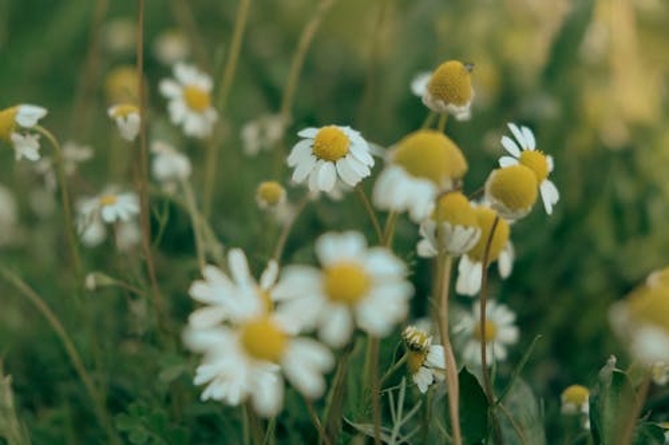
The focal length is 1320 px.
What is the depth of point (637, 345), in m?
0.158
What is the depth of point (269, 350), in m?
0.158
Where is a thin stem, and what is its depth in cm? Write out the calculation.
Location: (66, 205)
Endpoints: (46, 128), (80, 289)
Span in the image = √((80 - 46)² + (289 - 128)²) = 165 px
True span ≈ 2.7 cm
Depth = focal length × true span / span in the image = 1320 × 2.7 / 165 = 21.6 cm
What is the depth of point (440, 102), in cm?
19.8
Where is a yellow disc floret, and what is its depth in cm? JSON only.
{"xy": [431, 157], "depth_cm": 17.0}
